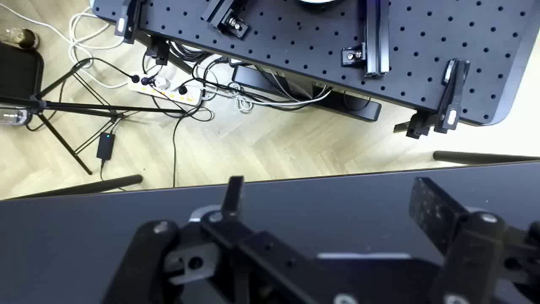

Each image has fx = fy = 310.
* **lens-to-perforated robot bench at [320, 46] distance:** 0.48 metres
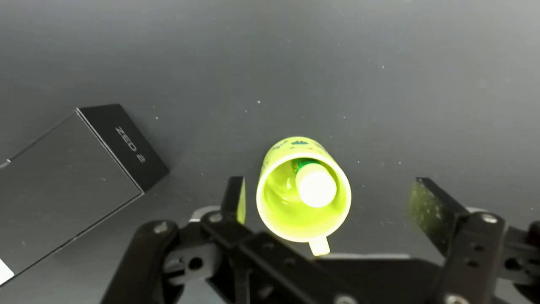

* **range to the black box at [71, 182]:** 0.30 metres
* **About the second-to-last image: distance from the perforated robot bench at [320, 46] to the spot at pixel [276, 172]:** 0.88 metres
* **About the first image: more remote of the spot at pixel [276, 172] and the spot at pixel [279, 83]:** The spot at pixel [276, 172]
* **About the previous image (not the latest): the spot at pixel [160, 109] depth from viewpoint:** 1.33 metres
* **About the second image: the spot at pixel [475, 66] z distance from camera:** 0.35 metres
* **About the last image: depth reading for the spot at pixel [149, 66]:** 0.35 metres
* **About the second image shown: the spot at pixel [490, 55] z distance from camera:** 0.34 metres
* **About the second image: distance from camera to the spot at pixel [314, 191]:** 0.25 metres
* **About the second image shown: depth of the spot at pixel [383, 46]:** 0.34 metres
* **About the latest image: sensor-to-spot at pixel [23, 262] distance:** 0.32 metres
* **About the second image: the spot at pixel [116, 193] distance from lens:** 0.30 metres
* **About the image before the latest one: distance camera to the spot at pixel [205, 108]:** 1.36 metres
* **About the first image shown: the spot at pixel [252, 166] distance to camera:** 1.34 metres
